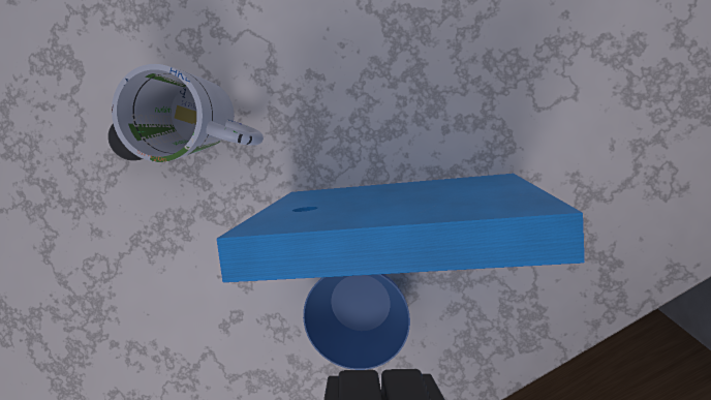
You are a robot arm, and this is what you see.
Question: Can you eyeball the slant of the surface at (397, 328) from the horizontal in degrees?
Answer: 63

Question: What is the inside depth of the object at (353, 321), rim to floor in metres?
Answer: 0.037

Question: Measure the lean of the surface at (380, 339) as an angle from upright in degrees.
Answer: 32

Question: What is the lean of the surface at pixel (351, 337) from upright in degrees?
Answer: 36

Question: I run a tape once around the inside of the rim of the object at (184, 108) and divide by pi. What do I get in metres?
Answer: 0.062

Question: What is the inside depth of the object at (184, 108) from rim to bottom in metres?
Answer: 0.074

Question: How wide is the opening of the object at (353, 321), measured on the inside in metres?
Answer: 0.085

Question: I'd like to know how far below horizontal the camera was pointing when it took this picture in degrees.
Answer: 79

